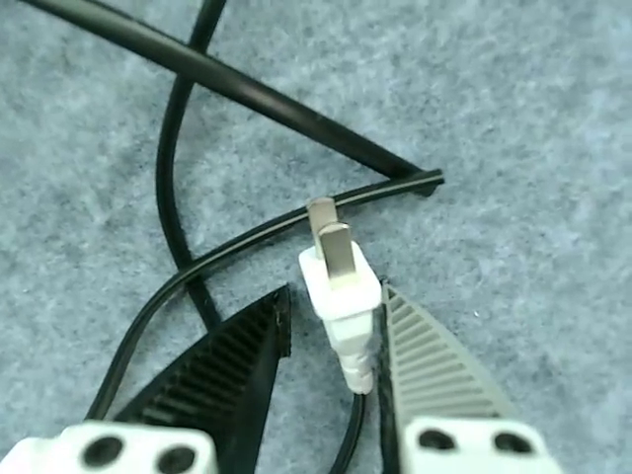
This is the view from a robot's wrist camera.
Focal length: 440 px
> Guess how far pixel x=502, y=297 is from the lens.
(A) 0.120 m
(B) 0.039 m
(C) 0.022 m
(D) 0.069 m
A
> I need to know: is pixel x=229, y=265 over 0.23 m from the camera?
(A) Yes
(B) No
B
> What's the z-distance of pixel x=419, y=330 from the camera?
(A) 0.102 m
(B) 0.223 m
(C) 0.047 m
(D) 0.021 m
A
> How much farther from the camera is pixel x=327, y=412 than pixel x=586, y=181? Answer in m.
0.029 m
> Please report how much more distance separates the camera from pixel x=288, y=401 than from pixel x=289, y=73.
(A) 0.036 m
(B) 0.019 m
A
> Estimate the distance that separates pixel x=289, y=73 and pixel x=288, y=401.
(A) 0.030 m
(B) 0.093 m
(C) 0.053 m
B
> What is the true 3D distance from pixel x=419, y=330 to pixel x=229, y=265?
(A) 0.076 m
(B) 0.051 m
B
